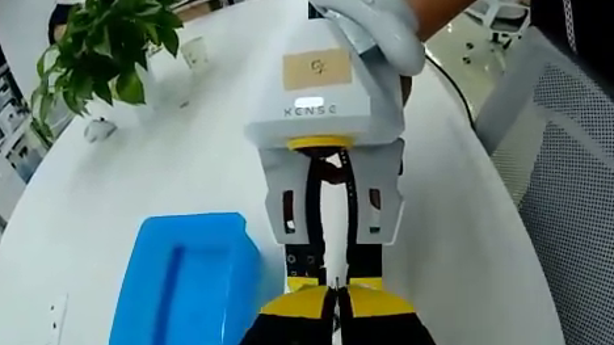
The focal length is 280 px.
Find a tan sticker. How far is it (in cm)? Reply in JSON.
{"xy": [312, 68], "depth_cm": 9.8}
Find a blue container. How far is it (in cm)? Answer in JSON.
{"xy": [188, 303], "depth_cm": 21.2}
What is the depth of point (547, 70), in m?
0.226
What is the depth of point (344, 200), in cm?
28.1
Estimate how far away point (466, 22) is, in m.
2.537
